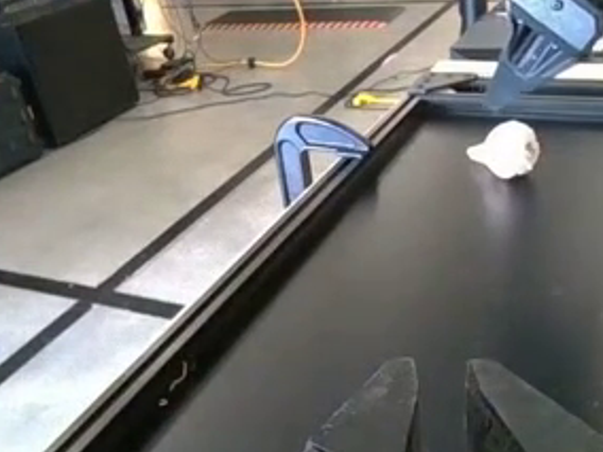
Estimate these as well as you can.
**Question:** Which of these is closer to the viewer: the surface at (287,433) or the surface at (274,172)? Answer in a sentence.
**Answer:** Between the surface at (287,433) and the surface at (274,172), the lens is nearest to the surface at (287,433).

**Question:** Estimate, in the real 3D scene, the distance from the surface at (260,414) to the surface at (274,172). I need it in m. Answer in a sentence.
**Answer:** The distance separating the surface at (260,414) and the surface at (274,172) is roughly 2.45 m.

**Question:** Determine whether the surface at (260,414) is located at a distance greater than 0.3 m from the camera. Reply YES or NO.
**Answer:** YES

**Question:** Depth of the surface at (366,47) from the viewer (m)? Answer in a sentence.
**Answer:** Along the camera's viewing axis, the surface at (366,47) is 4.10 m out.

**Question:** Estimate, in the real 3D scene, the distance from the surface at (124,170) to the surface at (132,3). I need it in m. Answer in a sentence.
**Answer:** Taking depth into account, the surface at (124,170) and the surface at (132,3) are 1.67 m apart.

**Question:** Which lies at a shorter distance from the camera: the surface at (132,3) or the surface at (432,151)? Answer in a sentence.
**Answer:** The surface at (132,3) and the surface at (432,151) differ in depth, and the closer of them is the surface at (432,151).

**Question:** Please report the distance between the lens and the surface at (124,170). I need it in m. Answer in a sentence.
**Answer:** The range from the camera to the surface at (124,170) is 3.07 m.

